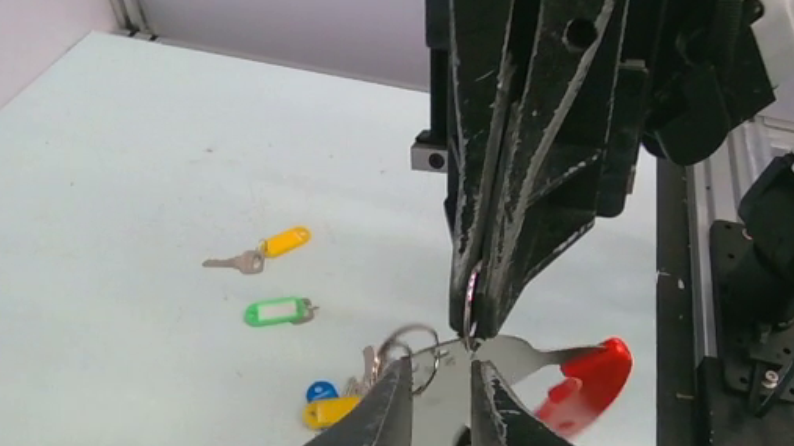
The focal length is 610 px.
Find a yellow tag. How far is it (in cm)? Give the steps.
Location: (281, 243)
Endpoints: (264, 251), (308, 232)
Size in the image = √((308 - 264)² + (251 - 232)²) = 48 px
Physical size ≈ 4.4 cm
Distance from the camera = focal length · physical size / size in the image = 610 · 4.4 / 48 = 55.9 cm
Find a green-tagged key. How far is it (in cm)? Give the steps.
Location: (285, 309)
Endpoints: (244, 314), (316, 308)
Size in the image = √((316 - 244)² + (314 - 308)²) = 72 px
Physical size ≈ 5.8 cm
Distance from the camera = focal length · physical size / size in the image = 610 · 5.8 / 72 = 49.1 cm
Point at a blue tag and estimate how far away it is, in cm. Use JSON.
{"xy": [320, 390], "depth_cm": 46.4}
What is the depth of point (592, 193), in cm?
20.1
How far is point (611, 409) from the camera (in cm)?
47.9
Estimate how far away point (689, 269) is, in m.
0.59
